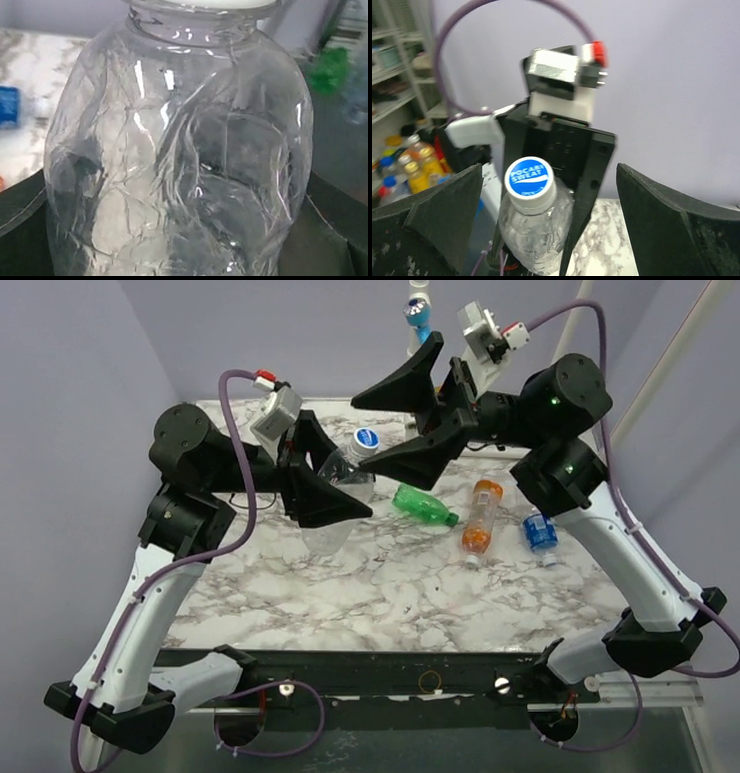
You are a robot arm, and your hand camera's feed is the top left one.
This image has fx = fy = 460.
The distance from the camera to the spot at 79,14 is 89 centimetres.
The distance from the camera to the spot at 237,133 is 8 centimetres.
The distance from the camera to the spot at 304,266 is 9 centimetres.
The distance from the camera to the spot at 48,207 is 10 centimetres.
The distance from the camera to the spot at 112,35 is 9 centimetres.
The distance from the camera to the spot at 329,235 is 8 centimetres.
